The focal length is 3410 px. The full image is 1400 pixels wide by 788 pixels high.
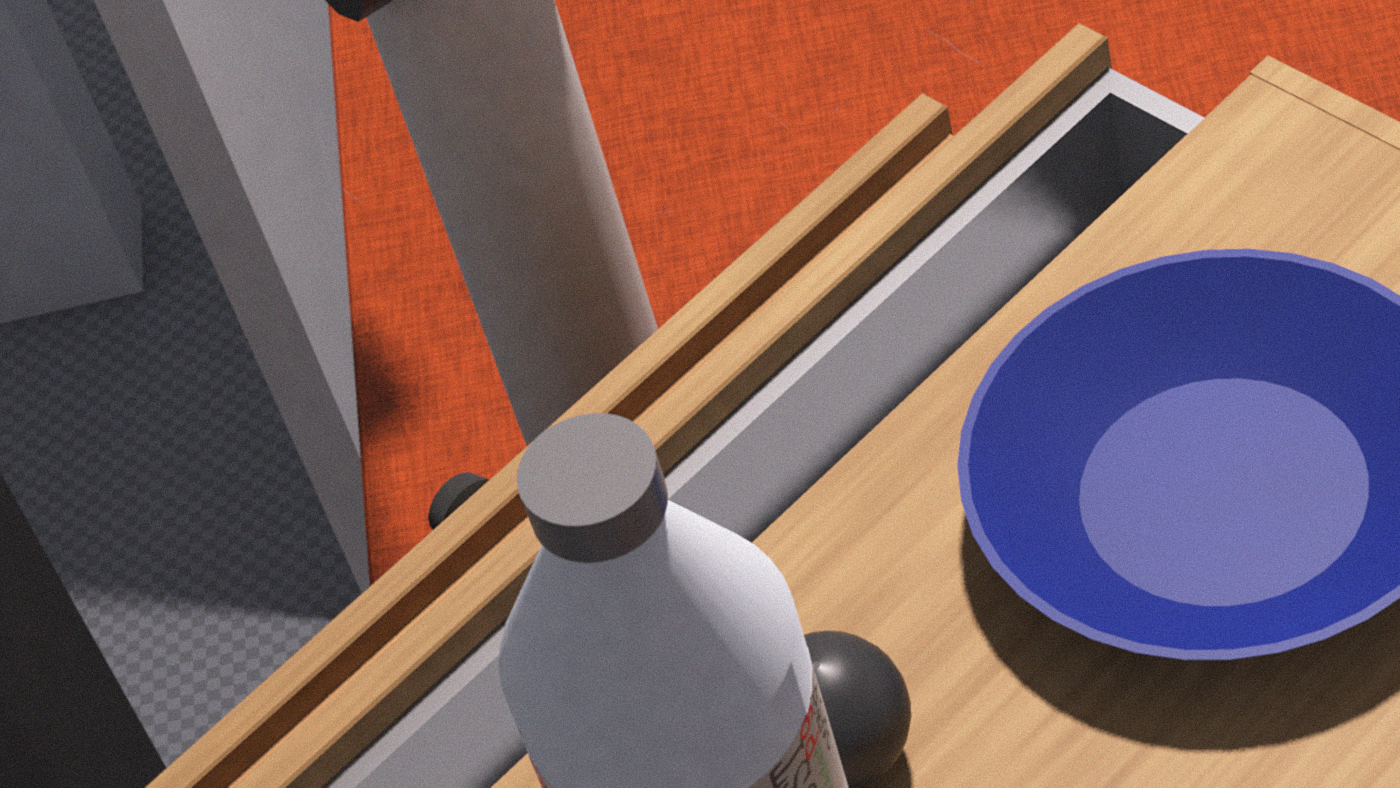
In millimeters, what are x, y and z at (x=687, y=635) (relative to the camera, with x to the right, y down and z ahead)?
(-3, 52, 732)

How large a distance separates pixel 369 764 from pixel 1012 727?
0.187 meters

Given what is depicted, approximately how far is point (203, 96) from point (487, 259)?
933 millimetres

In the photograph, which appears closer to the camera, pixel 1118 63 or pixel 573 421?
pixel 573 421

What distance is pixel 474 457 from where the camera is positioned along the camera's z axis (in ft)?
5.067

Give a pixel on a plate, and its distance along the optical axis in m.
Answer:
(1196,455), 0.943 m

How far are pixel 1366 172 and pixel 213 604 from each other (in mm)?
1654

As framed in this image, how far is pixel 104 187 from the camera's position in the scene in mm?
2708

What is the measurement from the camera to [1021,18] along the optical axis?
1.656 meters

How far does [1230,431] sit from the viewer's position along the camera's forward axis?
37.25 inches

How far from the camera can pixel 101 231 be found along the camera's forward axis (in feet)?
8.878

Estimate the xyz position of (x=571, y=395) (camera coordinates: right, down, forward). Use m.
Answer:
(-0.047, 0.001, 1.247)

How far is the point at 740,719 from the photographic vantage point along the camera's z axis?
2.435ft

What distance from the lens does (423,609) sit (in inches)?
43.28

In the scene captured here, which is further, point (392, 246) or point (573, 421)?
point (392, 246)

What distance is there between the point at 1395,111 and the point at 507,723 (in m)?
0.721

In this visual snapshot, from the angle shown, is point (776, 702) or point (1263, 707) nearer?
point (776, 702)

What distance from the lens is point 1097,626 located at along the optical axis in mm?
891
